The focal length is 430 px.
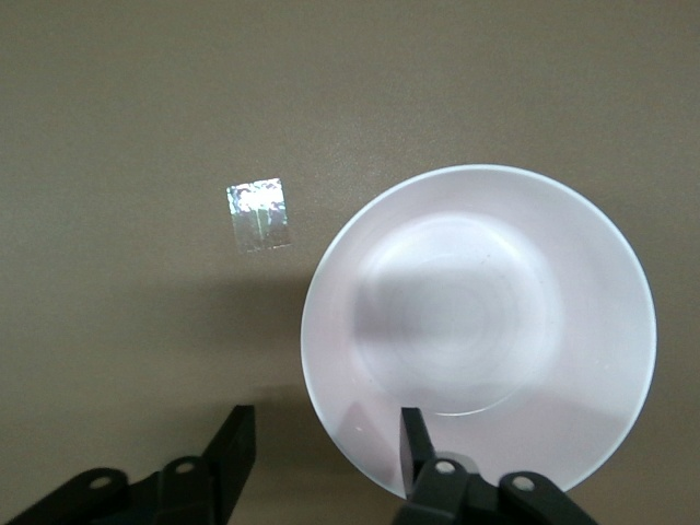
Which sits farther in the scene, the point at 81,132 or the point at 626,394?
the point at 81,132

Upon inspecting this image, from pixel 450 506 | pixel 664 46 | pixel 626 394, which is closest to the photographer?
pixel 450 506

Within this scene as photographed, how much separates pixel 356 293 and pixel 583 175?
0.11 meters

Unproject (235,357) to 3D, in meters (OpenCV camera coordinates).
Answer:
(-0.052, 0.040, 0.187)

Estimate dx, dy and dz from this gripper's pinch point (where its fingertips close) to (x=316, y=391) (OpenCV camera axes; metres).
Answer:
(-0.002, -0.019, -0.018)

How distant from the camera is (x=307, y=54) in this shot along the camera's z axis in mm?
180

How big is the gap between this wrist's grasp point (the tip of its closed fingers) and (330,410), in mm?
17

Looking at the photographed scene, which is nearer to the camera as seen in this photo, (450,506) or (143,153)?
(450,506)

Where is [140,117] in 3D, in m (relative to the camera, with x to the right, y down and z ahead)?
(-0.092, -0.065, 0.182)

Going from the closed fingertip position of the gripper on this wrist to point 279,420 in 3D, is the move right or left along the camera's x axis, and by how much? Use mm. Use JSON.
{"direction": "left", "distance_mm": 23}

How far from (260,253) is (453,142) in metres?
0.10

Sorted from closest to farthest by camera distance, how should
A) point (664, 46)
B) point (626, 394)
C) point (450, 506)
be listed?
point (450, 506), point (626, 394), point (664, 46)

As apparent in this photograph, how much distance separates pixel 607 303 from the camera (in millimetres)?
157

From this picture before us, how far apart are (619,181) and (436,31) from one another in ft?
0.33

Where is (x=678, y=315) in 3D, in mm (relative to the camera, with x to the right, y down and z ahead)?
(144, 21, 185)

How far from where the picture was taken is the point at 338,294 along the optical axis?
0.17m

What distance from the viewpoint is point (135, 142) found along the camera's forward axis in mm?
183

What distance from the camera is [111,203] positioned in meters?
0.18

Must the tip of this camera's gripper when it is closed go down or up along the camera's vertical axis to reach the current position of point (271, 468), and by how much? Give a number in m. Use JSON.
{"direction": "down", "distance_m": 0.029}

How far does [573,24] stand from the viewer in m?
0.18

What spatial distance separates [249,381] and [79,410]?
7.9cm

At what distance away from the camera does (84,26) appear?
0.18 m

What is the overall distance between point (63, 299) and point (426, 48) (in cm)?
19.2

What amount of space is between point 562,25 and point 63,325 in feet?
0.83

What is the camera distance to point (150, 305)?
186 millimetres

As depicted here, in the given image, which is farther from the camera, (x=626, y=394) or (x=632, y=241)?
(x=632, y=241)

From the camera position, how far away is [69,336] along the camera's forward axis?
0.19 metres
